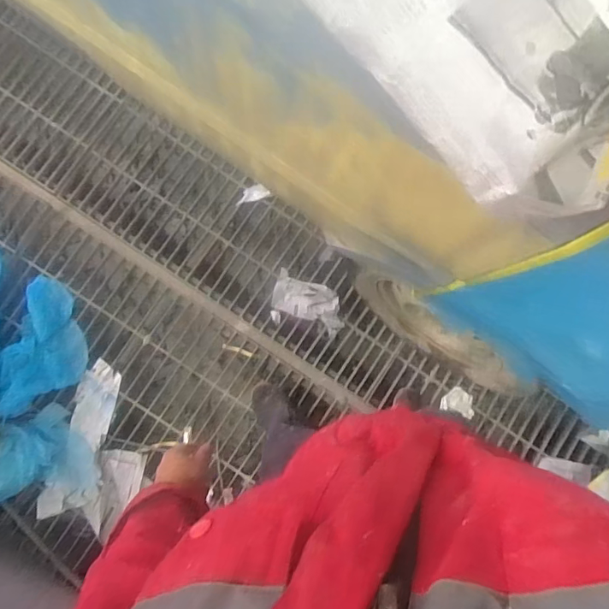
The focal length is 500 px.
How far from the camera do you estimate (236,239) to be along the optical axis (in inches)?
62.74

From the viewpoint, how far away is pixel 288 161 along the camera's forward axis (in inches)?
31.54

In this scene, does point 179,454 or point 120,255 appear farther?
point 120,255

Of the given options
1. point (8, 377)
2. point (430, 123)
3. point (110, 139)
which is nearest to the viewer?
point (430, 123)

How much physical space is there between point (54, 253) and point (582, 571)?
1636mm

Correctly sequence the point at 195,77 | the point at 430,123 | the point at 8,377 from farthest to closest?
the point at 8,377 → the point at 195,77 → the point at 430,123

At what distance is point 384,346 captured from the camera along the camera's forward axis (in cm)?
155.6

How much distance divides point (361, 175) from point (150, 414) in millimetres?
1096

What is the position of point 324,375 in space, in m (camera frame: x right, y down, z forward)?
(0.063, 0.224, 1.553)

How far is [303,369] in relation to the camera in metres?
1.550

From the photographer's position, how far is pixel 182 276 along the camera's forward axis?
1.522 meters

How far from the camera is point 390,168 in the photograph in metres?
0.629

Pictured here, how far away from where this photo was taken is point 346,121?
0.563 m

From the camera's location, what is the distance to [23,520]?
145.5 cm

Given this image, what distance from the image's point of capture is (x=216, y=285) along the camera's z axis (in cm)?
155.2

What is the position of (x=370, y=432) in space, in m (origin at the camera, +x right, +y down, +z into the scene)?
(0.063, 0.122, 0.474)

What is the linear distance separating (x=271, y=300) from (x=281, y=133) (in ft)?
2.777

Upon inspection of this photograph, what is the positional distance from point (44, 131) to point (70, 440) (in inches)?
37.09

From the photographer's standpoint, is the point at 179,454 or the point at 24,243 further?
the point at 24,243

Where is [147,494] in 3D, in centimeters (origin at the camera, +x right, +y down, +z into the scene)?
(-20.3, 24.6, 64.3)

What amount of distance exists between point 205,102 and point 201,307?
85.0 centimetres

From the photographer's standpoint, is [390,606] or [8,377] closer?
[390,606]

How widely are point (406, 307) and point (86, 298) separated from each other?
0.954 meters
